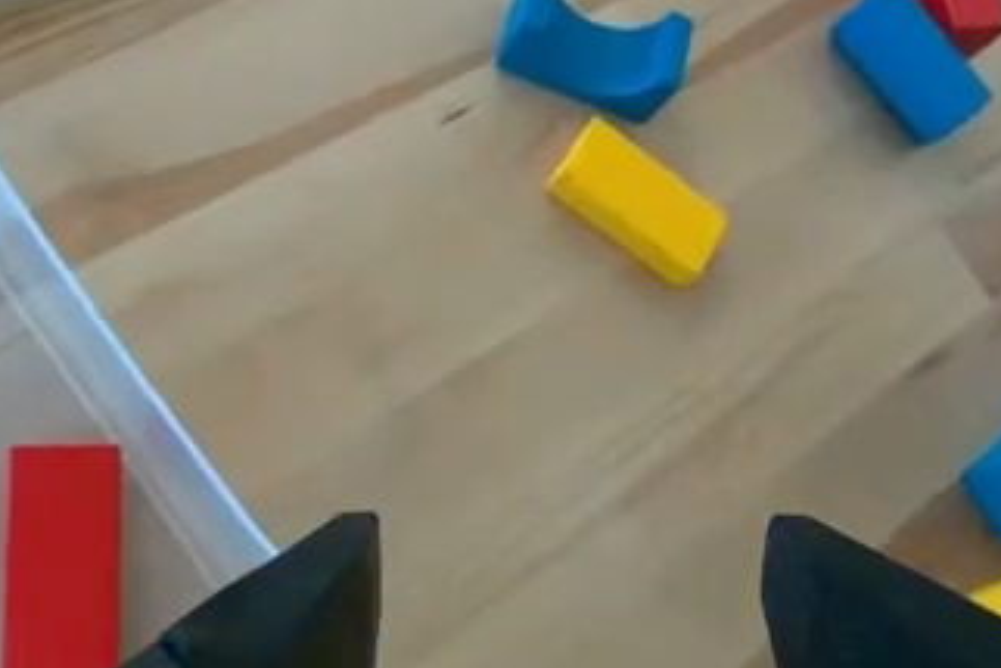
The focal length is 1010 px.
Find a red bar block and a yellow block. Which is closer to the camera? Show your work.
Red bar block: pixel (66, 476), depth ~ 27.5 cm
Yellow block: pixel (610, 181), depth ~ 35.0 cm
Compare the depths: 27.5 < 35.0
Closer: red bar block
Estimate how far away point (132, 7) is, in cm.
32.9
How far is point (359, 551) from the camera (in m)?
0.09
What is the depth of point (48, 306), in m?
0.30
